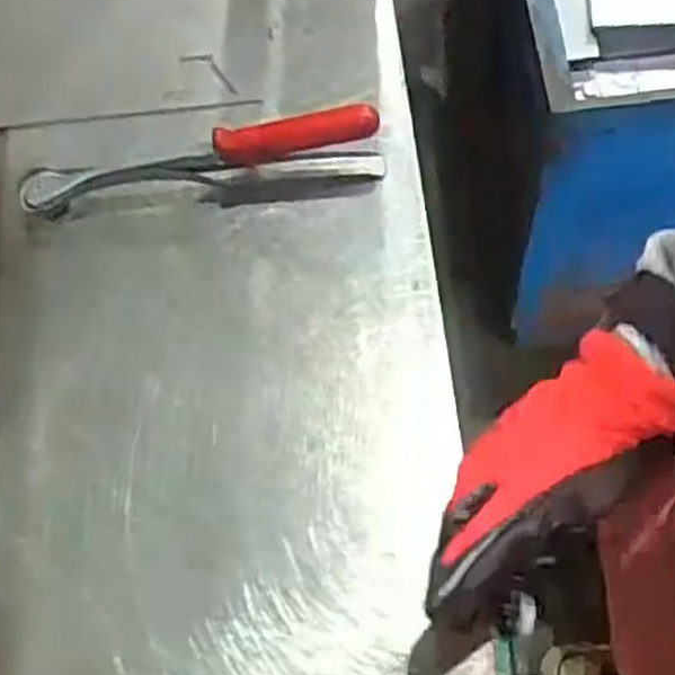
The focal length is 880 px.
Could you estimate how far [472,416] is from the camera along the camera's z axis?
1.37 metres

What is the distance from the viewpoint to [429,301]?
51.0 centimetres

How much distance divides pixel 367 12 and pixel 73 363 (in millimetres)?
311

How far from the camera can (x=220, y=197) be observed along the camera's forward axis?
537mm

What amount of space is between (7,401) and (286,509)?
0.17 meters

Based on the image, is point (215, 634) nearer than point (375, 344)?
Yes

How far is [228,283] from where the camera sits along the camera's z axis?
1.697ft

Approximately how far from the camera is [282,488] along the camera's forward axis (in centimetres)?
46.9

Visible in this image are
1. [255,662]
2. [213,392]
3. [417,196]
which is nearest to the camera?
[255,662]

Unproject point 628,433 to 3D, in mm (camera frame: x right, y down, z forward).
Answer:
(110, 36, 328)

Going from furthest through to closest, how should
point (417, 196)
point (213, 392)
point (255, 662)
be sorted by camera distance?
point (417, 196)
point (213, 392)
point (255, 662)

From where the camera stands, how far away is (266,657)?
0.44 metres

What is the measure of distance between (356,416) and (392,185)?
0.15 meters

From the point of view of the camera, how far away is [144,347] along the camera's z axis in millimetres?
500

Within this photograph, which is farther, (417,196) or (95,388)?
(417,196)

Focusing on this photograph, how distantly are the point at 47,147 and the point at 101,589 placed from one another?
0.28 metres

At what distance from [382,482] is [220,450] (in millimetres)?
90

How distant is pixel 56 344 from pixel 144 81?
190mm

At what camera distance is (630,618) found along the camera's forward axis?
52.7 centimetres

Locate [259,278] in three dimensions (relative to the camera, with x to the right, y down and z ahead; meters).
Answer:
(-0.046, -0.034, 0.518)

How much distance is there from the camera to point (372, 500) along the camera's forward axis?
460mm

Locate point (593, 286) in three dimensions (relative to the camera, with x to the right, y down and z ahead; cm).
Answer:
(40.0, -7.9, 136.1)

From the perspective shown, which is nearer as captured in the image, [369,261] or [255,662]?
[255,662]
